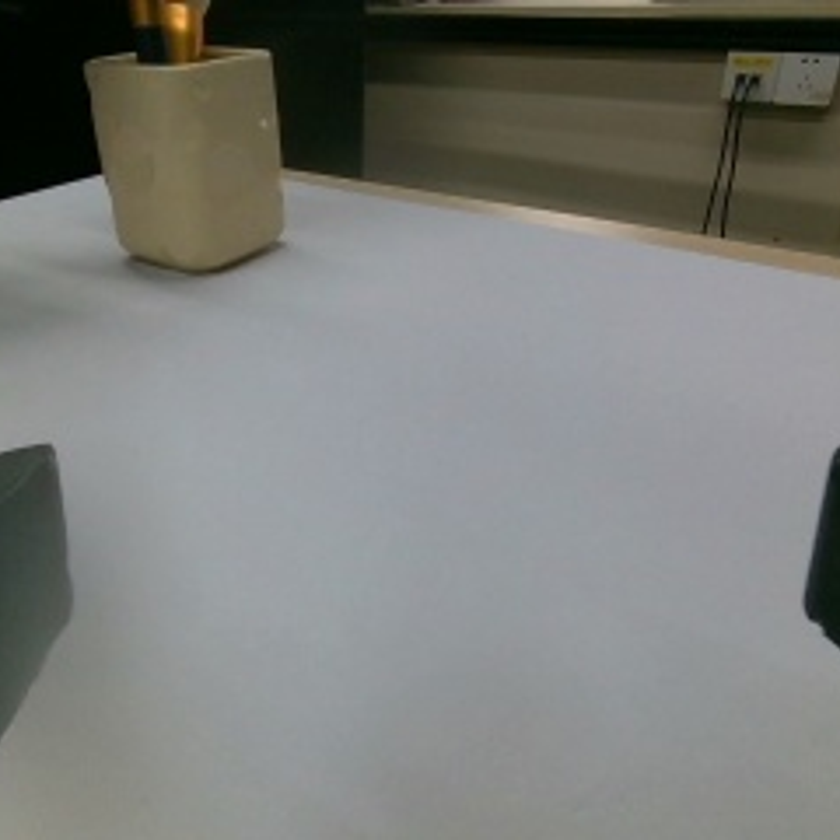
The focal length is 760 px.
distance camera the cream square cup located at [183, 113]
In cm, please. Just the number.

38.1

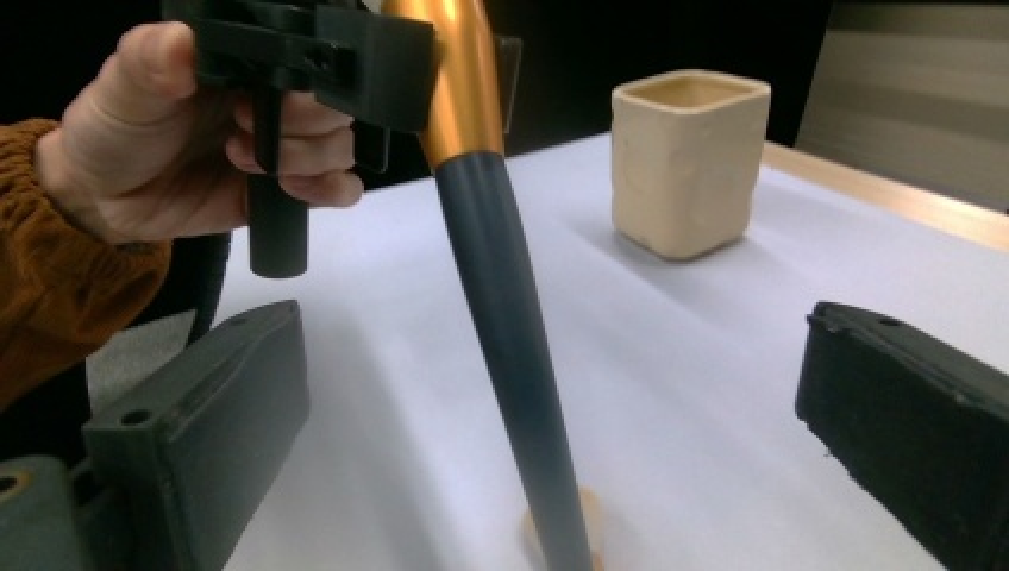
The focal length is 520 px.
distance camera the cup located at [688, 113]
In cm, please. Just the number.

30.4

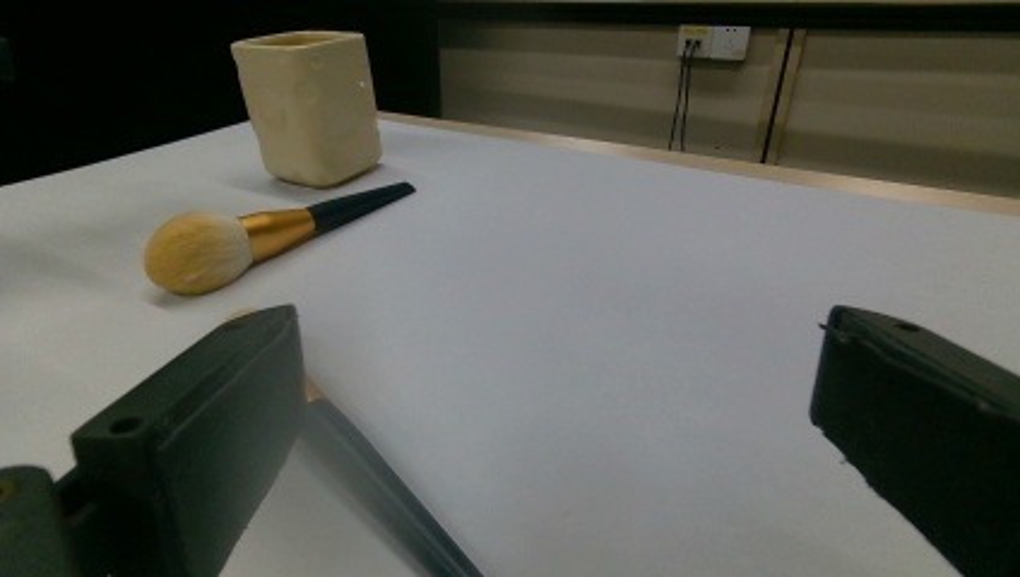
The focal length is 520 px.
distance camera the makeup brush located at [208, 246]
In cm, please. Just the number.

28.8

